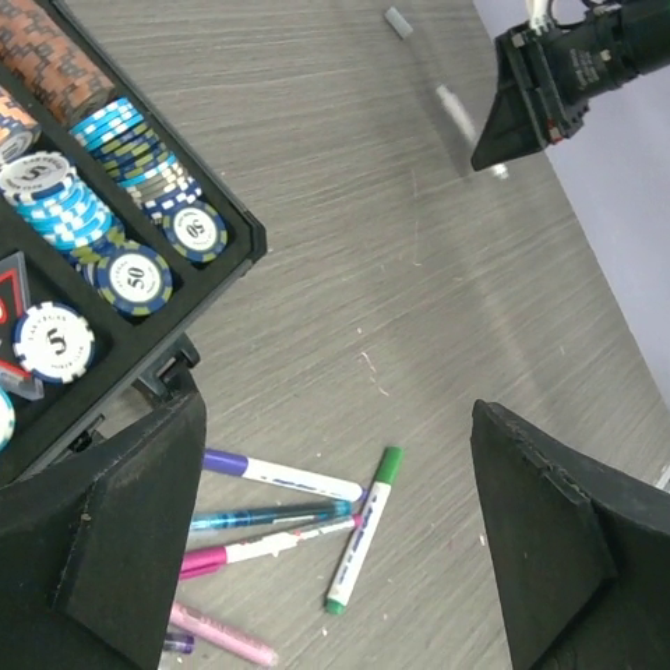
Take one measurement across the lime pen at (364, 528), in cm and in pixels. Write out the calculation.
True size ≈ 12.3 cm
Edge pixels: (331, 613), (398, 446)
Apparent size = √((398 − 331)² + (613 − 446)²) = 180 px
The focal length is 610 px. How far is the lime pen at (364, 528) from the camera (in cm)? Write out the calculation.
Distance from the camera = focal length × true size ÷ apparent size = 610 × 12.3 ÷ 180 = 41.7 cm
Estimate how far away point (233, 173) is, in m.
0.437
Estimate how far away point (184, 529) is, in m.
0.131
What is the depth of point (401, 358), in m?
0.482
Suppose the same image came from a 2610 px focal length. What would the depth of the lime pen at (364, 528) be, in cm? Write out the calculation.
Distance from the camera = focal length × true size ÷ apparent size = 2610 × 12.3 ÷ 180 = 178.4 cm
